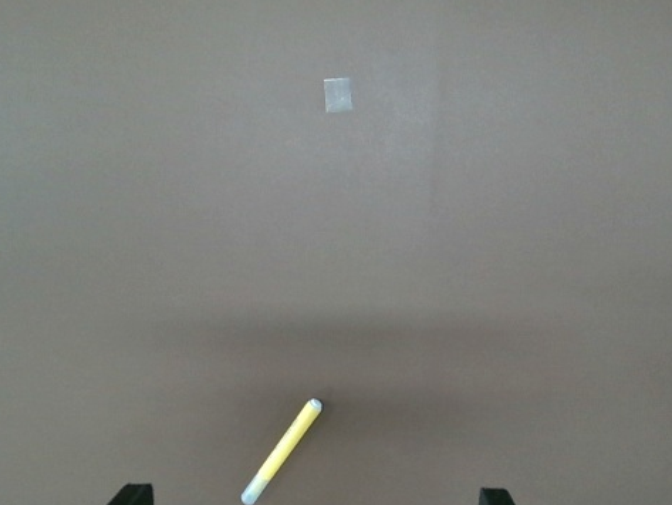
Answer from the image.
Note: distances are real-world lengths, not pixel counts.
Between the spot at pixel 4,474 and the spot at pixel 20,90, the distance is 0.394 m.
Between the spot at pixel 161,195 and the spot at pixel 60,228, the distance is 0.107 m.
Between the spot at pixel 149,502 and the spot at pixel 372,444, the distance is 0.428 m.
